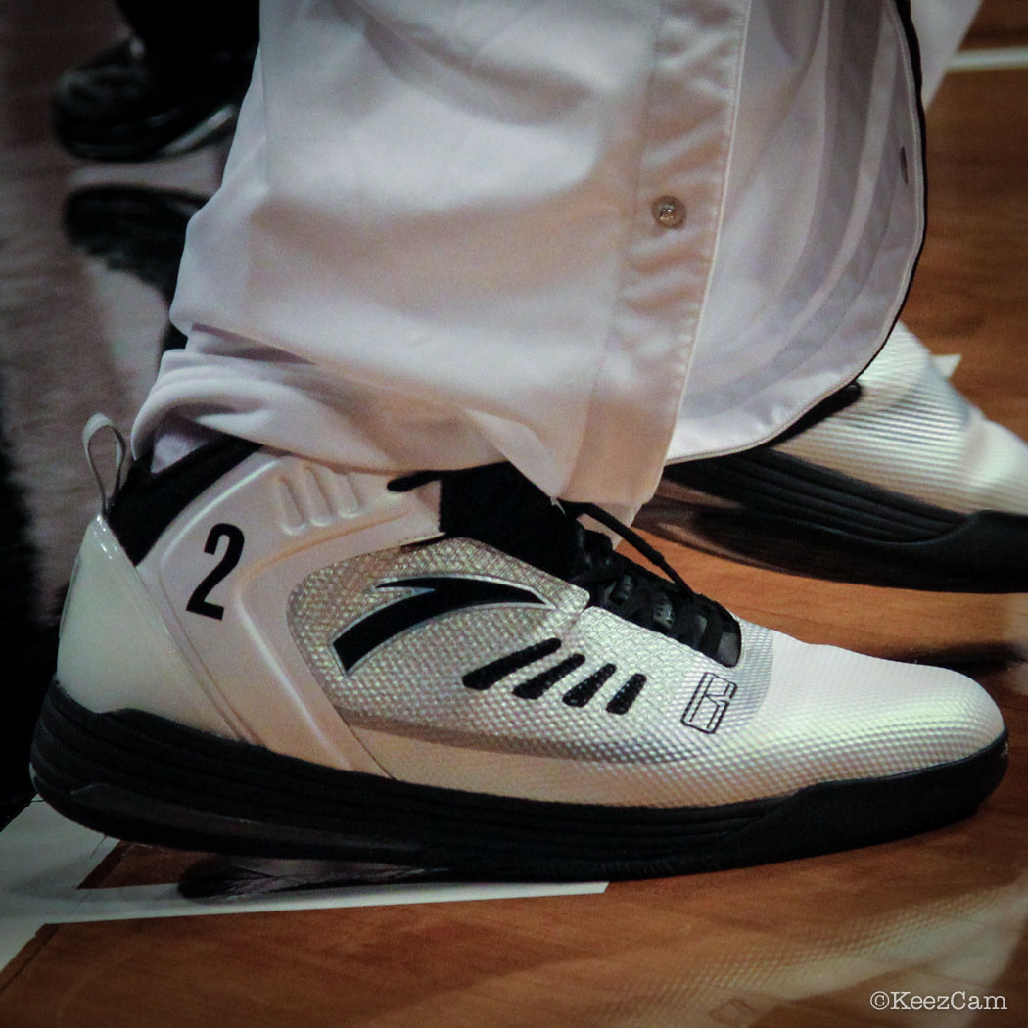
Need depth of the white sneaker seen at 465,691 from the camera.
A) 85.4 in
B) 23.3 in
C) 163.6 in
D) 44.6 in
B) 23.3 in
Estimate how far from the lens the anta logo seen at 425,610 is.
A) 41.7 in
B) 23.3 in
B) 23.3 in
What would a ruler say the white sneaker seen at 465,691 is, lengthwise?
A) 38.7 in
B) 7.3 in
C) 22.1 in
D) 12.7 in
D) 12.7 in
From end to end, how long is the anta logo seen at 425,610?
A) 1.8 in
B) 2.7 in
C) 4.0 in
B) 2.7 in
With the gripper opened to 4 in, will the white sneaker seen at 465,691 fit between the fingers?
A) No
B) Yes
A) No
